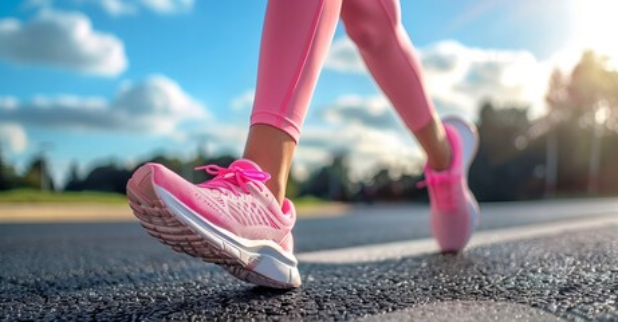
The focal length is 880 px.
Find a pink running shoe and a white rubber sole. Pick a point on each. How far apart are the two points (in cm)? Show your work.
Pink running shoe: at (220, 220), depth ≈ 116.2 cm
White rubber sole: at (212, 240), depth ≈ 112.6 cm
Offset in the image plane ≈ 2.4 cm
Depth offset = 116.2 - 112.6 = 3.6 cm
Straight-line distance = sqrt(offset in the image plane^2 + depth offset^2) = sqrt(2.4^2 + 3.6^2) = 4.3 cm
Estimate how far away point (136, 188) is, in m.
1.109
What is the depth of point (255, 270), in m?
1.174
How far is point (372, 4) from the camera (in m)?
1.415
